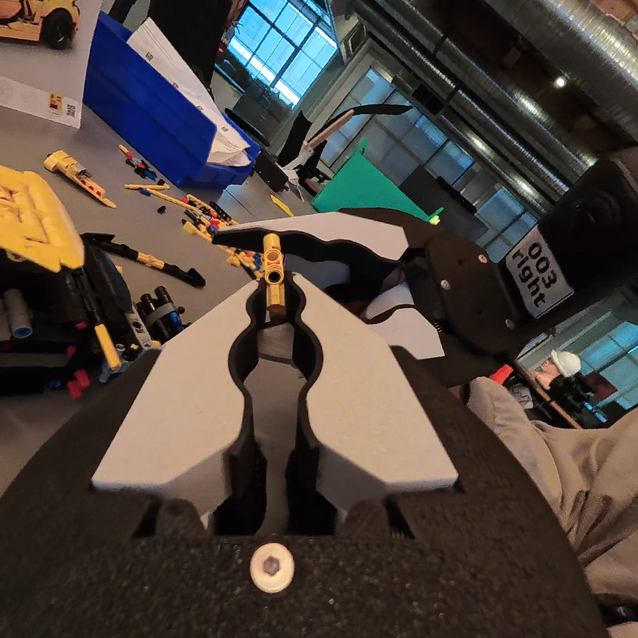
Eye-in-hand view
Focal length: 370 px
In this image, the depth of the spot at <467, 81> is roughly 4.863 m.
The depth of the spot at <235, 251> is 0.469 m.
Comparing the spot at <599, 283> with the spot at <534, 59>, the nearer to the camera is the spot at <599, 283>.
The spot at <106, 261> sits 0.198 m from the camera.
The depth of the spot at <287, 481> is 0.244 m.
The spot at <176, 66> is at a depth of 0.597 m.
